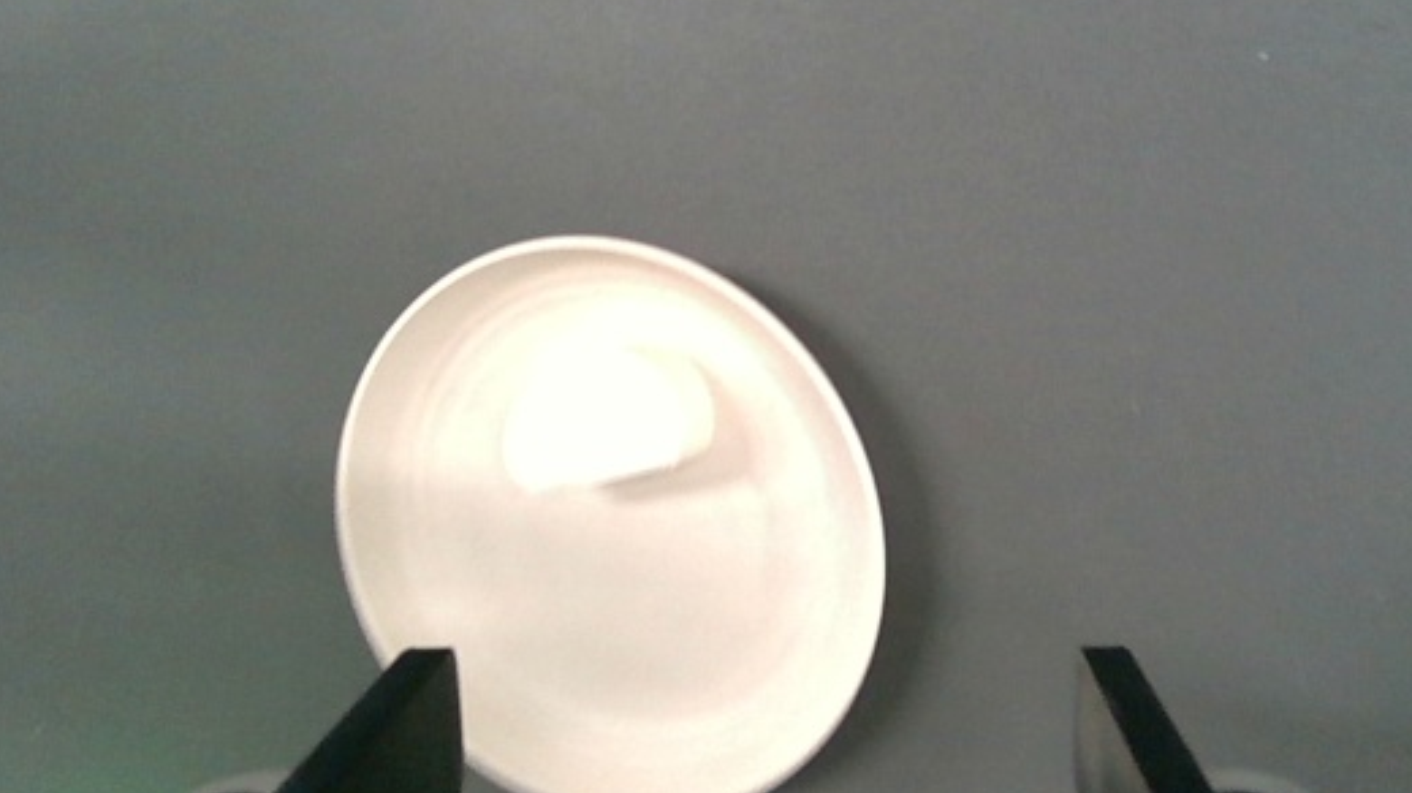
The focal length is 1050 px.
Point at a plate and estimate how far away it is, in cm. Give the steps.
Location: (650, 593)
Endpoints: (416, 300), (811, 755)
Size in pixels = sqrt((811 - 416)^2 + (755 - 300)^2) = 603 px
Physical size ≈ 19.3 cm
Depth = focal length * physical size / size in pixels = 1050 * 19.3 / 603 = 33.6 cm
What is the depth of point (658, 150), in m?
0.34
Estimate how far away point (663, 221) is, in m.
0.35
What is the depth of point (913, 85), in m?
0.32
